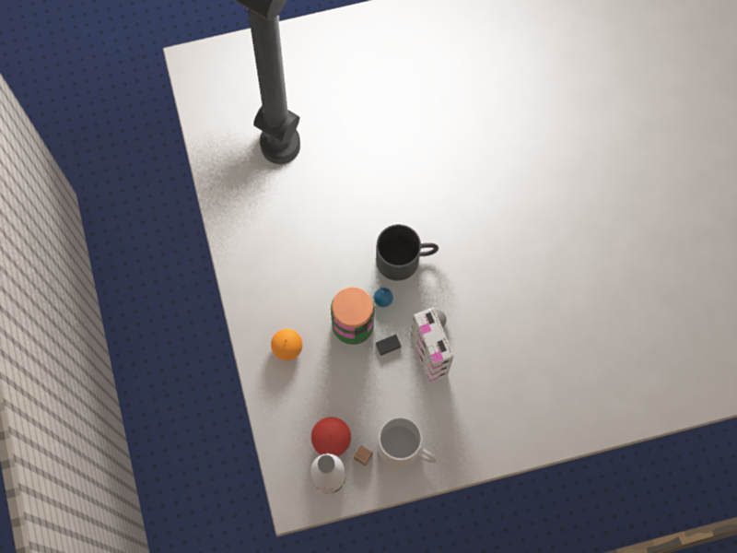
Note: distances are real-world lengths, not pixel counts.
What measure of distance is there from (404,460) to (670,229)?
0.726m

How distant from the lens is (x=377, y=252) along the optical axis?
2.414 meters

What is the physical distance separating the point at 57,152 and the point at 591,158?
1.470 m

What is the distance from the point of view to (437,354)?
2277 mm

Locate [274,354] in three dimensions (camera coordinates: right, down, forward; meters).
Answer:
(-0.180, 0.150, 2.416)

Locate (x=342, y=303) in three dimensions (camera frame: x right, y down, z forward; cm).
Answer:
(-4.9, 5.0, 233.7)

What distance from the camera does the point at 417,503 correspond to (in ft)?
10.004

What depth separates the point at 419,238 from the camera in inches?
95.35

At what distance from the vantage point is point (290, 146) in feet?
8.328

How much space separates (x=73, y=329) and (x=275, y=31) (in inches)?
37.27

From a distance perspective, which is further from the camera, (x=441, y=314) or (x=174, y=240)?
(x=174, y=240)

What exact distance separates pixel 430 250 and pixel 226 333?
0.860m

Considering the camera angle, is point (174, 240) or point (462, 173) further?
point (174, 240)

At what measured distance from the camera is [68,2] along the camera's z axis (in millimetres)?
3425

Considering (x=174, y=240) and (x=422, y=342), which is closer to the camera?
(x=422, y=342)

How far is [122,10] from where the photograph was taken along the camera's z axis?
3419mm

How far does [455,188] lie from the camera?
2.552m

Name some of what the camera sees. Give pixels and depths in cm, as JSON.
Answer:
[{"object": "jar", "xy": [352, 315], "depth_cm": 233.0}, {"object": "mug", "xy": [402, 442], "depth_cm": 240.1}]
